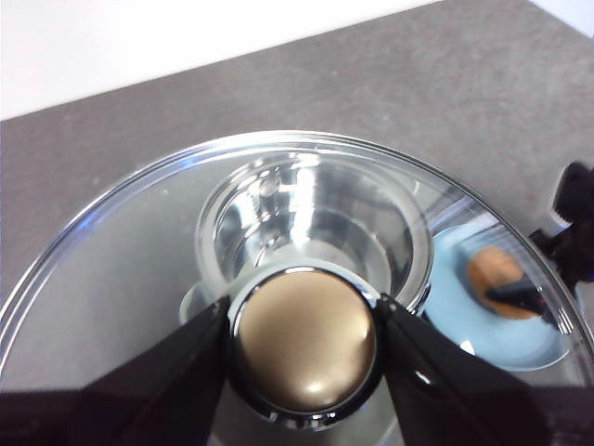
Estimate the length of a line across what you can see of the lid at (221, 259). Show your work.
True size ≈ 21.0 cm
Endpoints: (36, 261), (541, 257)
Size in pixels = √((541 − 36)² + (261 − 257)²) = 505 px
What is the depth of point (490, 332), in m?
0.502
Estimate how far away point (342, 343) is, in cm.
10.4
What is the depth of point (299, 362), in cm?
10.1
